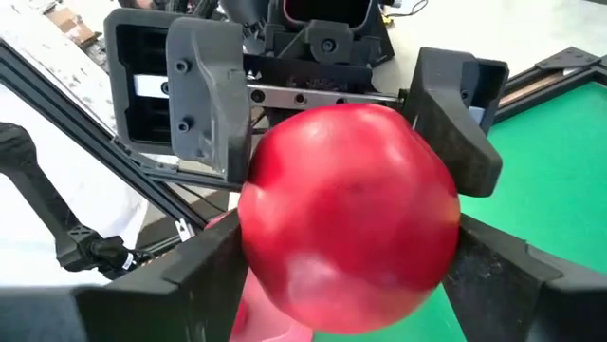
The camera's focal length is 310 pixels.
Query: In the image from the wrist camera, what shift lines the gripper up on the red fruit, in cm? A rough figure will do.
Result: The offset is 0 centimeters right and 2 centimeters up.
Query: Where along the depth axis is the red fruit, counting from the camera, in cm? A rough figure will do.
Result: Maybe 8 centimeters.
